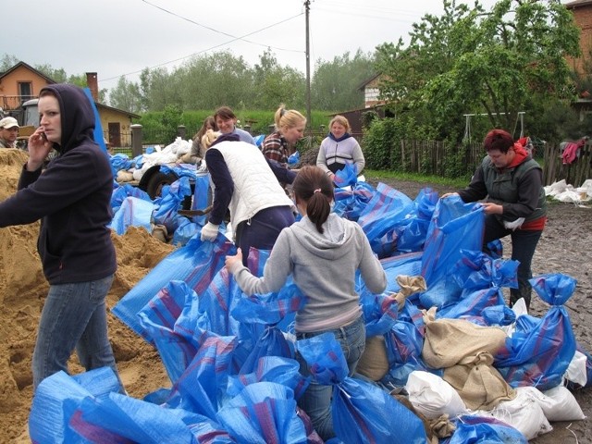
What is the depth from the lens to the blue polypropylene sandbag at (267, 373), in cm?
239.1
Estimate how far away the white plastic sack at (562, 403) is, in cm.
324.0
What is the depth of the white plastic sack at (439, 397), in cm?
294.5
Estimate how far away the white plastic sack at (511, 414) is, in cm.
305.9
